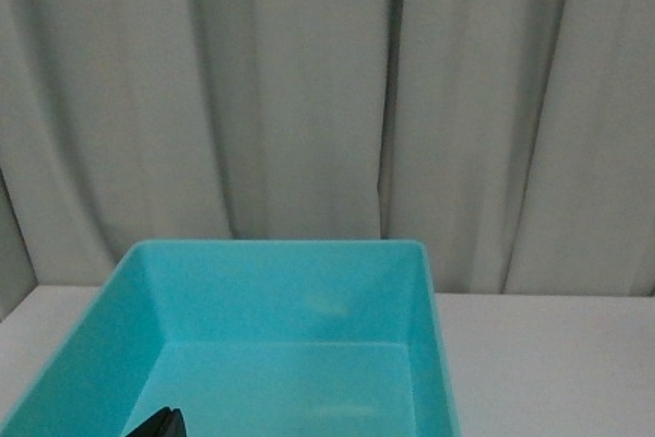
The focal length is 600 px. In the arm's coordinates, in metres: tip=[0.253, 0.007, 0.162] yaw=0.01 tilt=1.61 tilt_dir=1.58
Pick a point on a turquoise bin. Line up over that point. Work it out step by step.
Turquoise bin: at (446, 413)
Spot straight below the gripper: below the picture
Offset right in the picture ≈ 0.041 m
Offset up in the picture ≈ 0.171 m
Picture right, in the arm's axes = (cos(yaw), sin(yaw)) = (cos(0.01), sin(0.01)) = (1.000, 0.010)
Picture up, in the arm's axes = (-sin(yaw), cos(yaw)) = (-0.010, 1.000)
Move = offset right × picture right + offset up × picture up = 0.041 × (1.000, 0.010) + 0.171 × (-0.010, 1.000) = (0.039, 0.171) m
Target = tip + move = (0.253, 0.007) + (0.039, 0.171) = (0.292, 0.178) m
Distance to move = √(0.039² + 0.171²) = 0.175 m
Lined up to begin with (within 0.02 m)? 0.175 ≥ 0.02, so no
